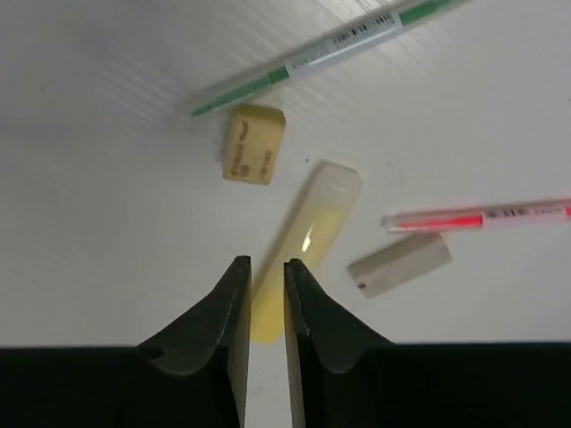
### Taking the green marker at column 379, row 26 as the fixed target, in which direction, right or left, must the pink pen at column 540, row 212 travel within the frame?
Left.

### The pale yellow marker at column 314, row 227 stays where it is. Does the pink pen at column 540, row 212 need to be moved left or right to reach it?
Left.

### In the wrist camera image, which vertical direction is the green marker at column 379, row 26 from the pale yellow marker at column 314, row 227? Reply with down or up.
Up.

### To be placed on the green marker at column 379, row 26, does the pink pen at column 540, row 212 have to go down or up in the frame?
Up.

